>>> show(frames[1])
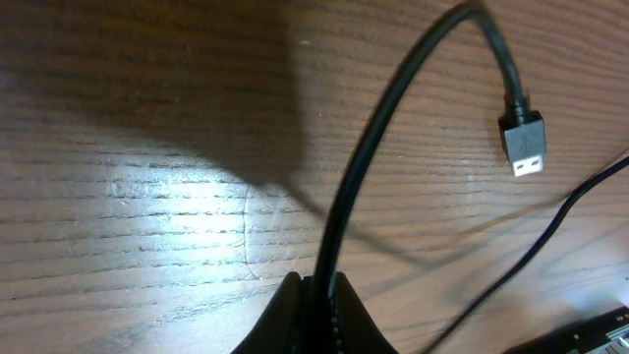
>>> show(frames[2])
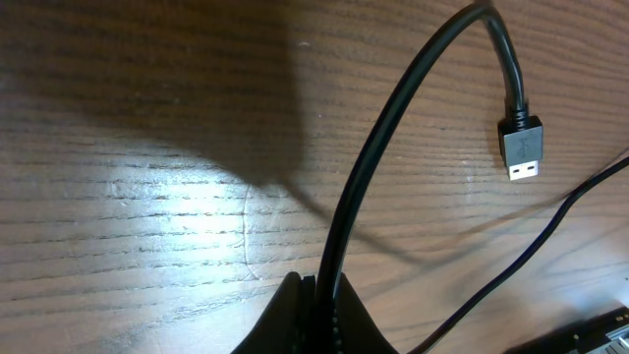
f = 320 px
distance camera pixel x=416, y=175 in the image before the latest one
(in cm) About 13.2 cm.
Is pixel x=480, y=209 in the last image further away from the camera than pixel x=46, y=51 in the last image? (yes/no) Yes.
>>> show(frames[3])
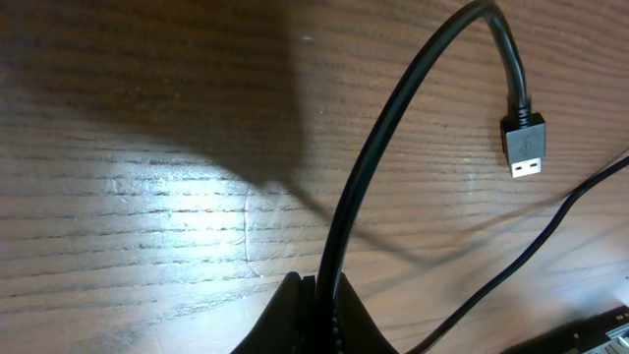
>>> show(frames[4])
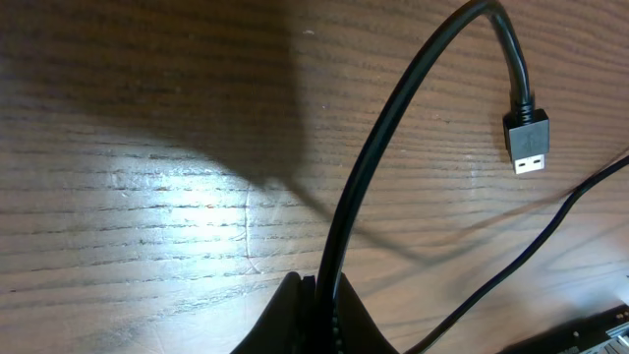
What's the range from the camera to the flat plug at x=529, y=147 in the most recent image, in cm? About 14.0 cm.
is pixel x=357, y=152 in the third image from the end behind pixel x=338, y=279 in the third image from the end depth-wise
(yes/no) Yes.
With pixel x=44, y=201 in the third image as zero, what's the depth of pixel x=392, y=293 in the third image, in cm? About 10.0 cm.
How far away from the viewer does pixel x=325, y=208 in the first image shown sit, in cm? About 12.3 cm.
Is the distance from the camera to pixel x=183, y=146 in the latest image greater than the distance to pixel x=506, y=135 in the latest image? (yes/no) No.
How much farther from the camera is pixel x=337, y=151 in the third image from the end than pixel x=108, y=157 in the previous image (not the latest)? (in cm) 2.7 cm.
